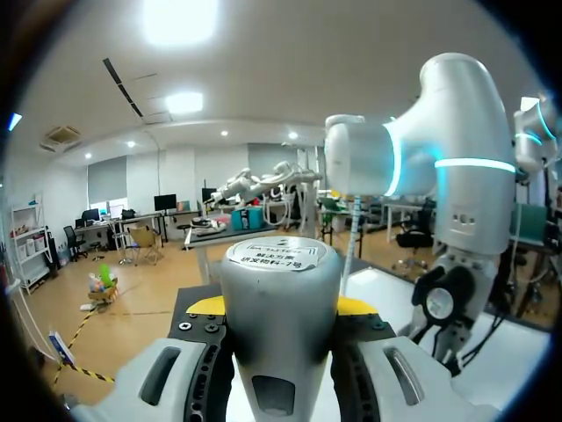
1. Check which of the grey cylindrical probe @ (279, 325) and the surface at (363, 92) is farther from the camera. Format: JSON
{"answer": "surface at (363, 92)"}
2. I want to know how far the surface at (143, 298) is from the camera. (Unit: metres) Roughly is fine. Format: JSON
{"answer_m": 1.55}
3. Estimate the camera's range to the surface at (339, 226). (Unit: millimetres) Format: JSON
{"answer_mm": 3978}
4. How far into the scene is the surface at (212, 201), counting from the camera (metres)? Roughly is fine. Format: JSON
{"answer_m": 1.58}
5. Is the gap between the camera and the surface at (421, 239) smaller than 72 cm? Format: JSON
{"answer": false}
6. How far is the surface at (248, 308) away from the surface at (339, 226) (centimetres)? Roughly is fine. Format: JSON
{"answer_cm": 409}
